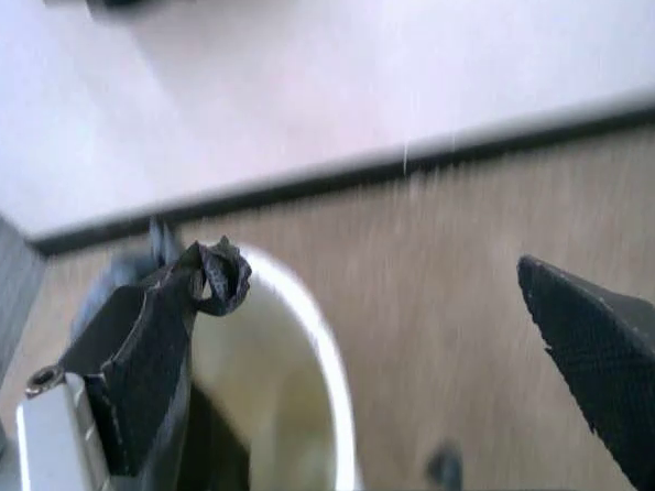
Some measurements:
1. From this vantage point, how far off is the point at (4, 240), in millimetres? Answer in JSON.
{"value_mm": 817}
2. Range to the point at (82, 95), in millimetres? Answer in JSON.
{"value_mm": 514}
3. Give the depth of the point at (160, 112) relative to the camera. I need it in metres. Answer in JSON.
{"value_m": 0.538}
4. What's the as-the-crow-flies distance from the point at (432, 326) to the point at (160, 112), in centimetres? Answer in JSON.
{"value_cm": 47.2}
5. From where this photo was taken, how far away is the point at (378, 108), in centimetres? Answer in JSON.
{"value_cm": 53.4}
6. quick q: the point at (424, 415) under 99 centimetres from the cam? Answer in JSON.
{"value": true}
